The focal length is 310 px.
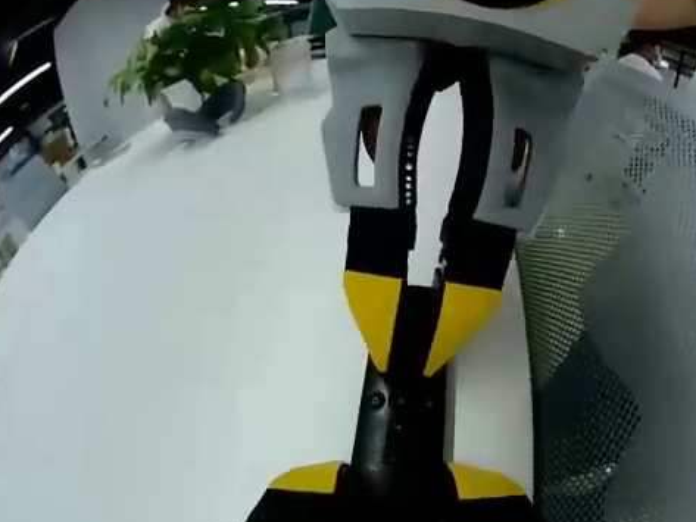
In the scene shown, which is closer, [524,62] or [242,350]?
[524,62]

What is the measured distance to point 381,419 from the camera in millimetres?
117

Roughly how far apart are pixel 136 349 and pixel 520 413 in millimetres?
256

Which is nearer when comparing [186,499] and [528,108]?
[528,108]

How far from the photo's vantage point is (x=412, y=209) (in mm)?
108

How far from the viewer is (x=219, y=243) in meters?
0.26

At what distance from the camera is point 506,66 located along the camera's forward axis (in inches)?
3.10

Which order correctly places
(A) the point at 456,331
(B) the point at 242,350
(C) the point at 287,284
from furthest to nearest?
(C) the point at 287,284 > (B) the point at 242,350 > (A) the point at 456,331

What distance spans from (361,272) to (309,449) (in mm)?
88

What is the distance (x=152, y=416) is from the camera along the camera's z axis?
149mm

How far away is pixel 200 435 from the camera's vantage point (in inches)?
5.45

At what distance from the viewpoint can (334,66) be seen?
0.09 m

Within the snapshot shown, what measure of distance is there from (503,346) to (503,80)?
135mm

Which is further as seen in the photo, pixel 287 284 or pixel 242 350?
pixel 287 284

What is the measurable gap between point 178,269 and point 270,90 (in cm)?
70.0

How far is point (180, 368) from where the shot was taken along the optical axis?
17.2cm

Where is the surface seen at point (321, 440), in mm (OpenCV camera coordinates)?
(-15, 84, 131)

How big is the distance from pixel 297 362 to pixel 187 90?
2.024ft

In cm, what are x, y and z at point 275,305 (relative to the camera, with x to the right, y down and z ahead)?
(-4.7, 2.7, 19.7)

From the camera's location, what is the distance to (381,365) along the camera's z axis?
0.13 metres

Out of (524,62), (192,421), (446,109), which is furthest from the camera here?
(446,109)

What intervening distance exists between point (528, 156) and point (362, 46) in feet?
0.22

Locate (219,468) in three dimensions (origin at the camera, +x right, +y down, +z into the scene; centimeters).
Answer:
(-7.1, 10.1, 12.4)
